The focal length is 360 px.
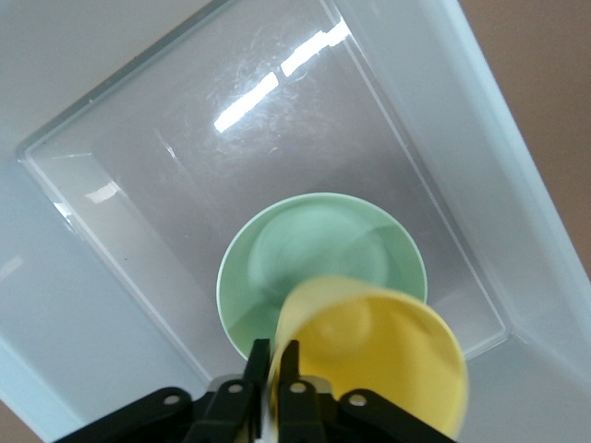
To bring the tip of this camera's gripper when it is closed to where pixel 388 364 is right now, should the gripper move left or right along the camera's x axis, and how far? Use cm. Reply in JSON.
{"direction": "right", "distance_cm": 5.7}

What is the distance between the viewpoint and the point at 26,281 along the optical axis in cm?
19.5

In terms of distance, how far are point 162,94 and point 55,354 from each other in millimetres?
160

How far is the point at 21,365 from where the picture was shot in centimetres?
16.9

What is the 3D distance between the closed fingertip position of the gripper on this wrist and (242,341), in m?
0.05

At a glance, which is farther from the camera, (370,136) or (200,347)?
(200,347)

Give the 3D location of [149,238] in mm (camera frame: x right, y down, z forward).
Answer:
(-102, 9, 245)

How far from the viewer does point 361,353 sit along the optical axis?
203mm

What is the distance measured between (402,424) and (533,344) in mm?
193

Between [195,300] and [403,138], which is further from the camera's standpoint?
[195,300]

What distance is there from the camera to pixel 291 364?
0.453 ft

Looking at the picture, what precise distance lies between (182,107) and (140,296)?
135 millimetres

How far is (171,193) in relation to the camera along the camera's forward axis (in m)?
0.24

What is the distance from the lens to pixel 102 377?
0.20 metres

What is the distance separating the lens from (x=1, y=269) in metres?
0.19

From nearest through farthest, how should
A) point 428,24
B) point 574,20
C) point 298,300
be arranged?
point 428,24
point 298,300
point 574,20

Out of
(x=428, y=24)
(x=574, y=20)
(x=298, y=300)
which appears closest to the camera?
(x=428, y=24)

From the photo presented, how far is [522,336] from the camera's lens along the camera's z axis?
0.820 ft

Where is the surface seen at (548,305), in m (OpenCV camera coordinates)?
(0.136, 0.043, 0.193)

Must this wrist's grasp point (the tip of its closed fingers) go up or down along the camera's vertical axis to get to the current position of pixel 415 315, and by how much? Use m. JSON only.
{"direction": "up", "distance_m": 0.021}

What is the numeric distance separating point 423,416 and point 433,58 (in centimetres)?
15.7

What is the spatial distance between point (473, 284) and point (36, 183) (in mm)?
304

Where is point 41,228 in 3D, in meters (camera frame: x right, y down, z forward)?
(-0.162, 0.002, 0.223)

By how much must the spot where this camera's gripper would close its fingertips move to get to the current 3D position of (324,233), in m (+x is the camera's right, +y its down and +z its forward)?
(0.028, -0.057, 0.077)

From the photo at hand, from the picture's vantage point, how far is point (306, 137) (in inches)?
9.02

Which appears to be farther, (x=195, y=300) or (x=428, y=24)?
(x=195, y=300)

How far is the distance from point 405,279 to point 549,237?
8.4cm
